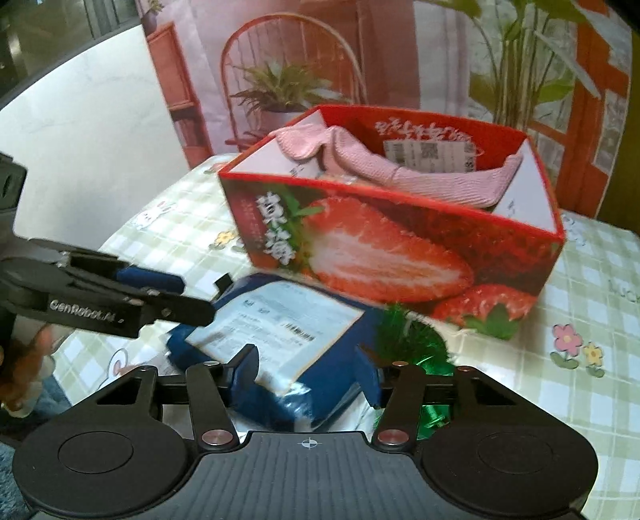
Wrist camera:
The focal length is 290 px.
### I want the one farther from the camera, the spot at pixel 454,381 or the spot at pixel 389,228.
the spot at pixel 389,228

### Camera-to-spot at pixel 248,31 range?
51.1 cm

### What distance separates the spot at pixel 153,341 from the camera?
31.2 cm

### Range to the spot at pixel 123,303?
16.8 cm

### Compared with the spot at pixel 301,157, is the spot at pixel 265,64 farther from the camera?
yep

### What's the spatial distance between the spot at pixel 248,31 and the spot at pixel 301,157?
47.3 cm

